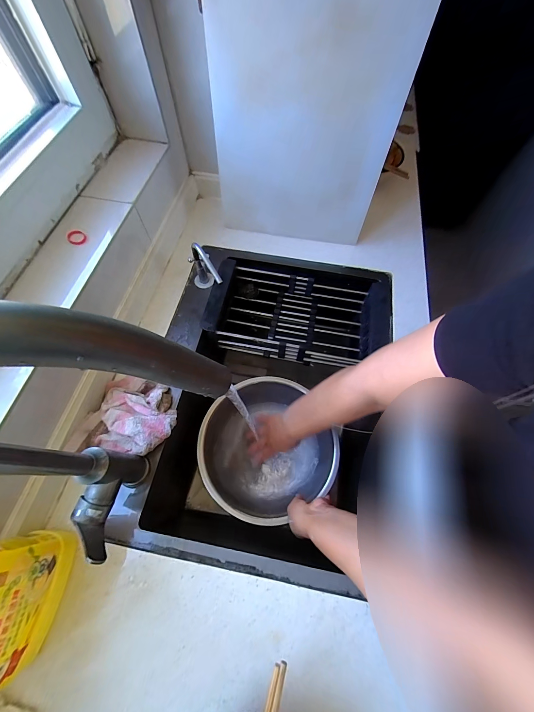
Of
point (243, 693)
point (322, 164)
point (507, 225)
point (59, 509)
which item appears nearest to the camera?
point (243, 693)

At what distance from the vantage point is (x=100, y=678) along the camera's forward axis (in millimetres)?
334

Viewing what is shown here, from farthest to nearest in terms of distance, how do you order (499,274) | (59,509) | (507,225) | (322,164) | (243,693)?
(499,274) → (507,225) → (322,164) → (59,509) → (243,693)

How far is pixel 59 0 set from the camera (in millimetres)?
413

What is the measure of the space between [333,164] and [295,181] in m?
0.085

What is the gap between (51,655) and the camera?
34.1 centimetres

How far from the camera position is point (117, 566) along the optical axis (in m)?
0.381

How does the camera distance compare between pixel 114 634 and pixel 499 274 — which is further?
pixel 499 274

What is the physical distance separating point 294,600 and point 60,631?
30.5cm

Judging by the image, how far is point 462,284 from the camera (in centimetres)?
151.2

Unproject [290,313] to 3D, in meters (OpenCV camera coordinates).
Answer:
(0.058, -0.105, 0.677)

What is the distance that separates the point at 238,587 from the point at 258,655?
0.072 metres

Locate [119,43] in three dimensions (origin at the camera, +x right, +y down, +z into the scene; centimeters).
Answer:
(-26.1, -55.1, 48.2)

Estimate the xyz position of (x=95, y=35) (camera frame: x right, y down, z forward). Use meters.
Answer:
(-0.292, -0.544, 0.464)

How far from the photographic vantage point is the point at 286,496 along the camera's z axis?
601 millimetres

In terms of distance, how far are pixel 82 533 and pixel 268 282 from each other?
57.4 centimetres

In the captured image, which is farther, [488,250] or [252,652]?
[488,250]

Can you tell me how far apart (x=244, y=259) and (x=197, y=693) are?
0.714 m

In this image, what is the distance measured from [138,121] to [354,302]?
0.609 m

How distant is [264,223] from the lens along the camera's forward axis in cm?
67.4

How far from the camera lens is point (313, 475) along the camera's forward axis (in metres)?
0.607

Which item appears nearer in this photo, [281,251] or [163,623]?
[163,623]

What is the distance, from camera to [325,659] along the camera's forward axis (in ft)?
1.132
